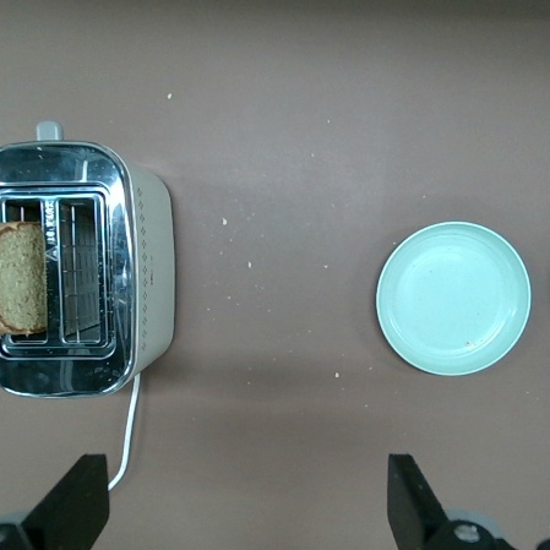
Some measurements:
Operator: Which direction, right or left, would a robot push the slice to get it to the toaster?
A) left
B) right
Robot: B
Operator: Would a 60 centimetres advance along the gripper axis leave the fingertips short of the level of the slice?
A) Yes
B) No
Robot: B
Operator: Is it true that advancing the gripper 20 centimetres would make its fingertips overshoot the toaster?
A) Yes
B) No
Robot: B
